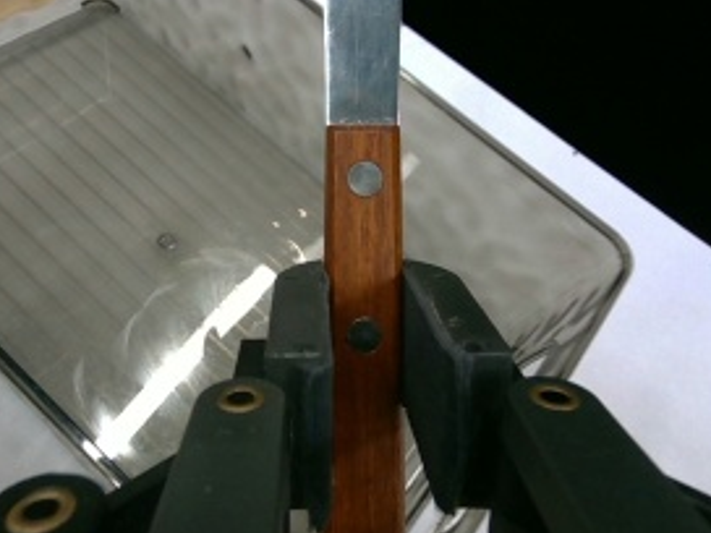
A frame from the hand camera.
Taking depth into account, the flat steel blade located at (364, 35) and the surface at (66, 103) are 203 mm apart.
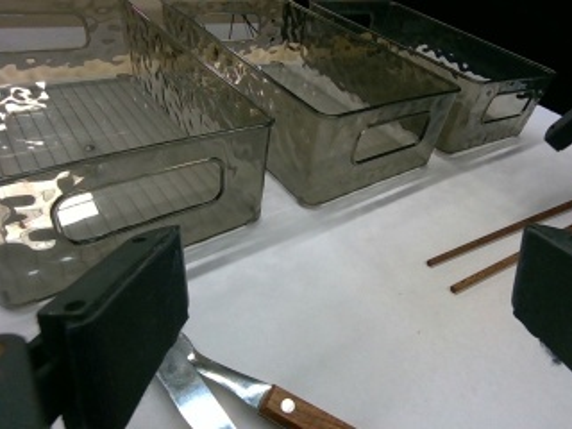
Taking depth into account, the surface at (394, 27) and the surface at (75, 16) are 415 mm apart.
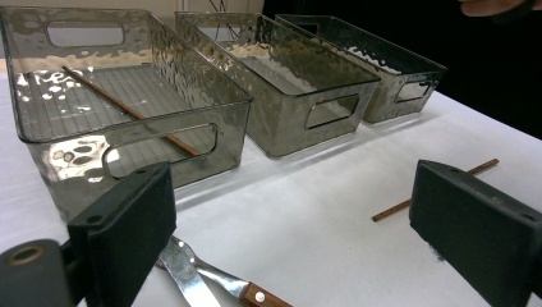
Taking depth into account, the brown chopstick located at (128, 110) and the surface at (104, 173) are 147 mm apart.
